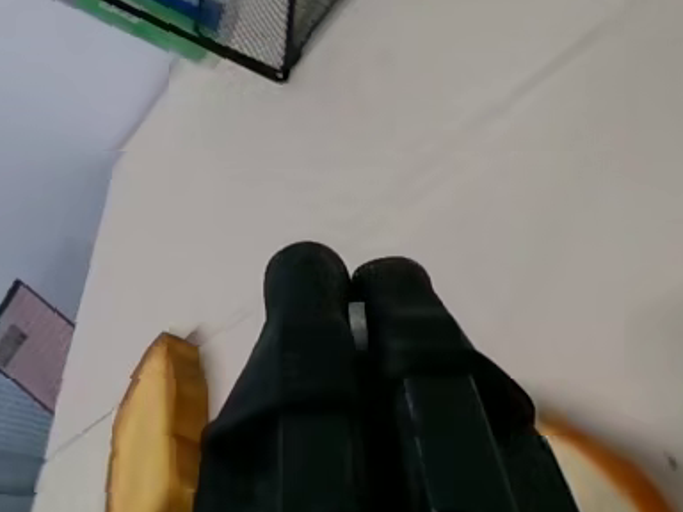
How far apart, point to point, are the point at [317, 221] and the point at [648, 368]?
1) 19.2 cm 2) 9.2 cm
1)
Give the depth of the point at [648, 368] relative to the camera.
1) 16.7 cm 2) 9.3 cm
1)
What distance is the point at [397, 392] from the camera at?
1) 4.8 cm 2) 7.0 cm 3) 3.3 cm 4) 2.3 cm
2)
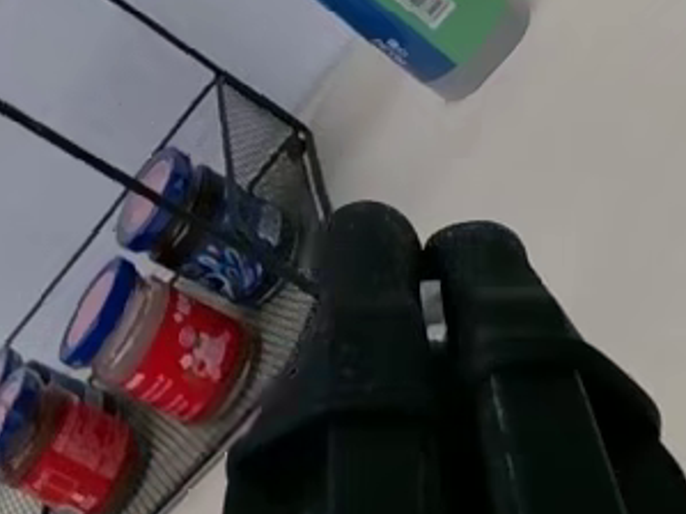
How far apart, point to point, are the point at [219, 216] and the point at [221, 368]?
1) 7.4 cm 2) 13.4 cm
1)
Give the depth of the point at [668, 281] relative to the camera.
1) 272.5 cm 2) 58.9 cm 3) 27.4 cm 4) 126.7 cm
3)
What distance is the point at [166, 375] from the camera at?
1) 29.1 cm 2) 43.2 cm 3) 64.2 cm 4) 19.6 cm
2)
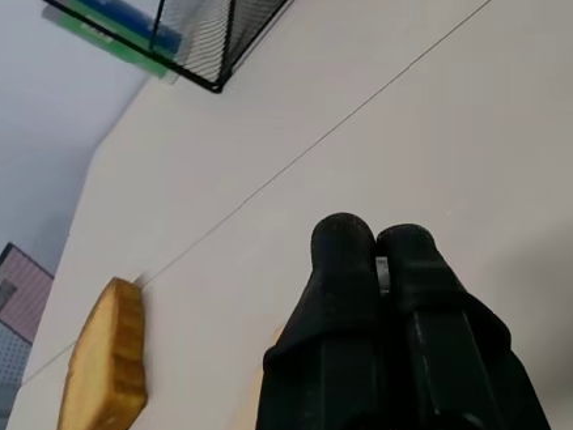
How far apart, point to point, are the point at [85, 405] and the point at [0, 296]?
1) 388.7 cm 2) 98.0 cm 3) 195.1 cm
2)
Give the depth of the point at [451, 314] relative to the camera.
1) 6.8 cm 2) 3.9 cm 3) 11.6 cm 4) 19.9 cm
1)
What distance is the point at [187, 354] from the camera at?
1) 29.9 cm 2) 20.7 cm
1)
